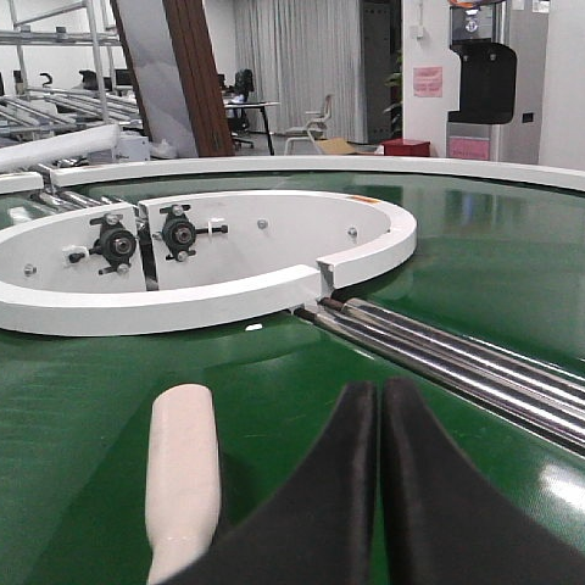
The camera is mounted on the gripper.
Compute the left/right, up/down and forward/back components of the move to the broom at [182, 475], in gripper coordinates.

Left 0.101 meters / down 0.147 meters / forward 0.161 meters

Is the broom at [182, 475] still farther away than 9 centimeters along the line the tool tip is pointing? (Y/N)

Y

